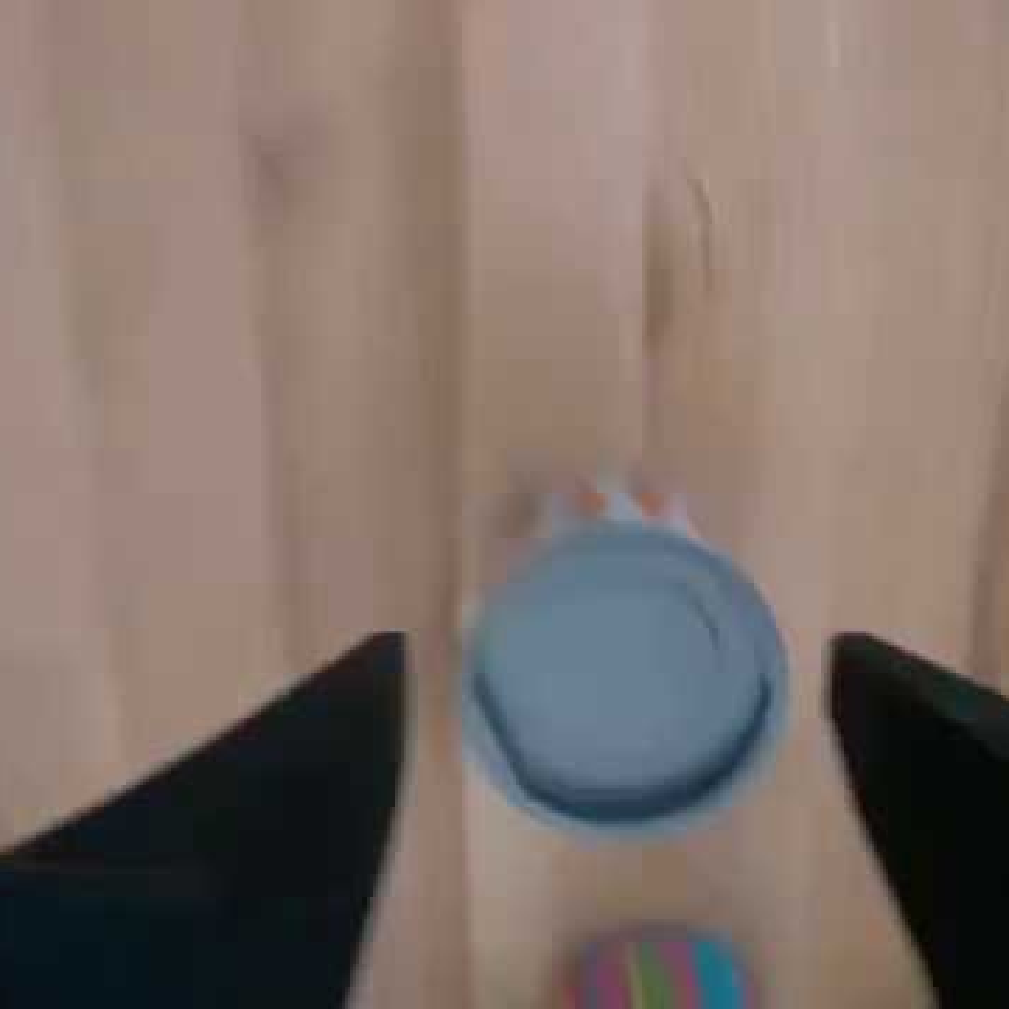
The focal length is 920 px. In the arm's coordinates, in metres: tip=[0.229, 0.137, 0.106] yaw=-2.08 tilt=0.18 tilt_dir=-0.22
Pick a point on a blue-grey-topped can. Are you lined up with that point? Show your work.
Blue-grey-topped can: pixel (629, 682)
Going straight down, the gripper lands at: (619, 544)
Offset right in the picture ≈ 0.003 m
Offset up in the picture ≈ -0.028 m
Picture right, in the arm's axes = (cos(yaw), sin(yaw)) = (cos(-2.08), sin(-2.08)) = (-0.487, -0.873)
Picture up, in the arm's axes = (-sin(yaw), cos(yaw)) = (0.873, -0.487)
Move = offset right × picture right + offset up × picture up = 0.003 × (-0.487, -0.873) + (-0.028) × (0.873, -0.487) = (-0.026, 0.011) m
New position = tip + move = (0.229, 0.137) + (-0.026, 0.011) = (0.203, 0.148) m
Length of the move = √((-0.026)² + 0.011²) = 0.028 m
Lined up (within 0.02 m)? 0.028 ≥ 0.02, so no
